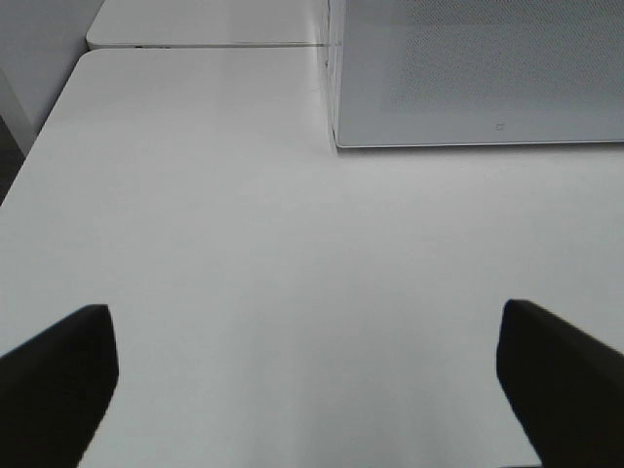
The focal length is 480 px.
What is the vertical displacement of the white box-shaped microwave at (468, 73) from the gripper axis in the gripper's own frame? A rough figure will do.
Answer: 0.03 m up
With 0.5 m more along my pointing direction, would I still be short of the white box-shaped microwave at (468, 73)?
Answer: no
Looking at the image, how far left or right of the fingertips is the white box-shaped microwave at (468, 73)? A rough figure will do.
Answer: 0.15 m to the right
